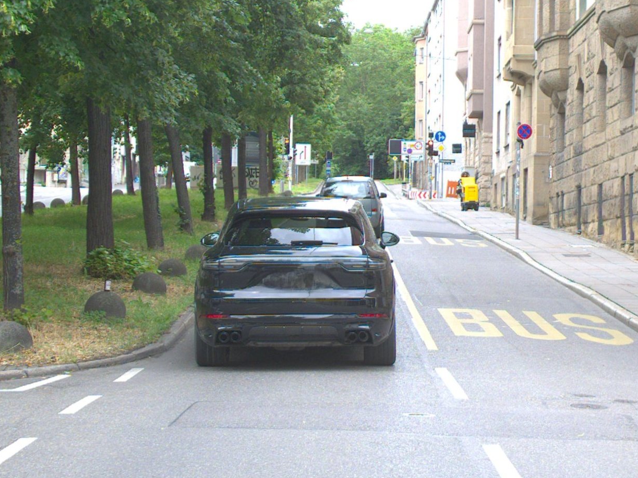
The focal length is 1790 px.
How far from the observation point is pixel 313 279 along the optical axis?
54.3 ft

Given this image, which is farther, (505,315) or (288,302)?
(505,315)

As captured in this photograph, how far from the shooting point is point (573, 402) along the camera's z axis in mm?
15206

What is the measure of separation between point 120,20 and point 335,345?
4.08 metres

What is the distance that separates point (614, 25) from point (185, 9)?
21617 mm

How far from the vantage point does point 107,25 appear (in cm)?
1833

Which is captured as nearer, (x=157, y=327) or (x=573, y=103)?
(x=157, y=327)

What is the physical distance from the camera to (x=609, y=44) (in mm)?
45323

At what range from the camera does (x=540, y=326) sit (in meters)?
23.6

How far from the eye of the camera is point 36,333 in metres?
17.7

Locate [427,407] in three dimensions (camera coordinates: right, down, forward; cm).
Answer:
(86, 133, 1418)

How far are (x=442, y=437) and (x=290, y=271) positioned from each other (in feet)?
14.1

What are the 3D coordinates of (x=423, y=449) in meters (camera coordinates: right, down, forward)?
(0.68, 1.36, 11.65)

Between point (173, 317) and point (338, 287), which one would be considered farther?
point (173, 317)

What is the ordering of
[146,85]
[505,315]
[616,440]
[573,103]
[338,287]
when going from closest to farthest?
[616,440] < [338,287] < [146,85] < [505,315] < [573,103]

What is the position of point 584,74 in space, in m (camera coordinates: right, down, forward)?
(7.46, -4.59, 49.96)

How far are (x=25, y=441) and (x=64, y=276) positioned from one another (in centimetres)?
1427

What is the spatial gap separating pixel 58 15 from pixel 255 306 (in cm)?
425

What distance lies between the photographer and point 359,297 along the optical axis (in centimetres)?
1650

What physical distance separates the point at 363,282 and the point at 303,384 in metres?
1.18

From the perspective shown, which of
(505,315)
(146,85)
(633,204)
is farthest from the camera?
(633,204)

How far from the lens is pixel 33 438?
11886 millimetres

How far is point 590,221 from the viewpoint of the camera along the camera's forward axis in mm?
48394
